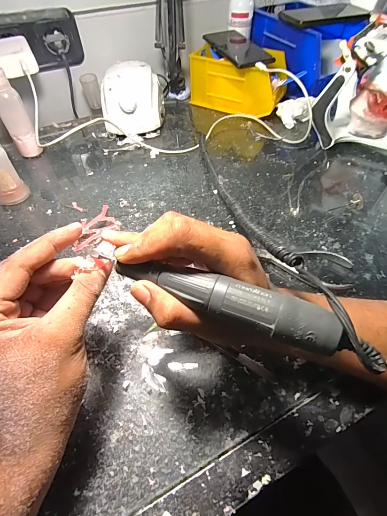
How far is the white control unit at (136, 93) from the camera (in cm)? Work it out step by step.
Edges: (133, 61), (133, 134)
Physical span ≈ 13.3 cm
Span in pixels = 134 - 61 = 73 px
Focal length ≈ 290 px
Distance = focal length · physical span / span in pixels = 290 · 13.3 / 73 = 52.8 cm
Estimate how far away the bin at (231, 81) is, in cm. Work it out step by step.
Edges: (190, 86), (286, 86)
Physical span ≈ 18.8 cm
Span in pixels = 286 - 190 = 96 px
Distance = focal length · physical span / span in pixels = 290 · 18.8 / 96 = 56.8 cm
